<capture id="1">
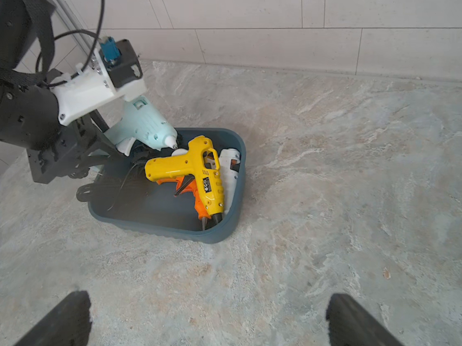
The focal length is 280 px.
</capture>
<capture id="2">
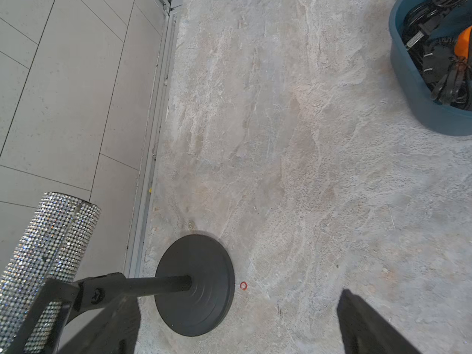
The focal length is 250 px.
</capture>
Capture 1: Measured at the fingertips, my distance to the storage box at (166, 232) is 32.2 cm.
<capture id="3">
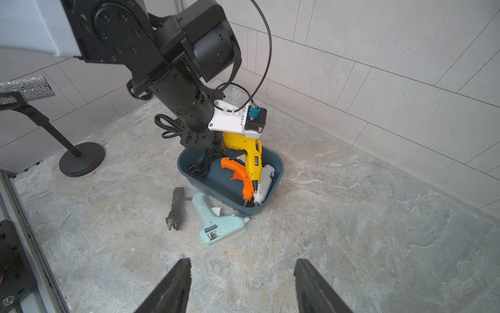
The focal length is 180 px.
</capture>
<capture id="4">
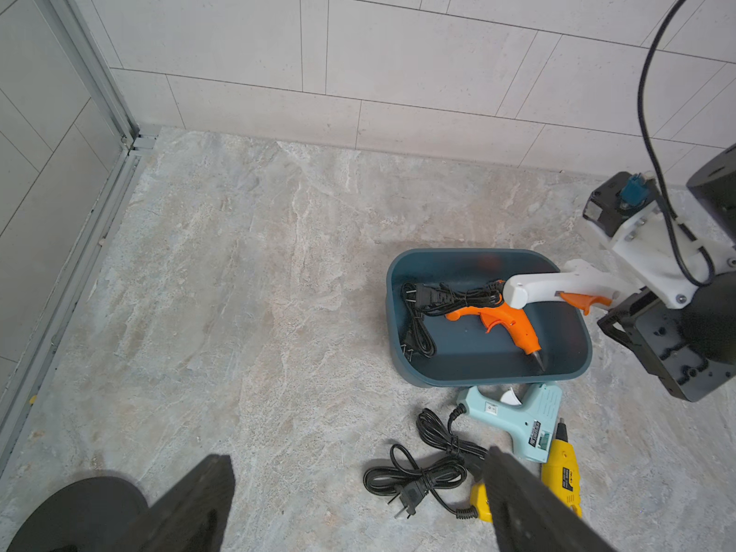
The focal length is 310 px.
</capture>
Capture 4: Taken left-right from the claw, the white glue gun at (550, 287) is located 19.0 cm to the right.
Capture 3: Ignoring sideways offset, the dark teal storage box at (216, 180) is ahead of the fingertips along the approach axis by 34.9 cm.
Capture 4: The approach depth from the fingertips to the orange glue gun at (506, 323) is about 29.4 cm.
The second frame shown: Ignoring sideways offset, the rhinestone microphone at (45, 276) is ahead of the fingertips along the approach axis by 4.2 cm.
